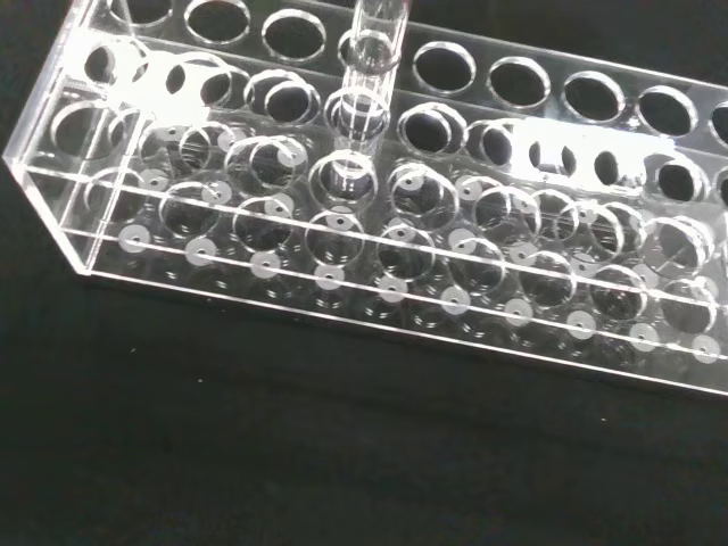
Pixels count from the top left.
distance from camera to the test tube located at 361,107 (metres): 0.220
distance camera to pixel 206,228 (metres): 0.244
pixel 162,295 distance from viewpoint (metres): 0.251
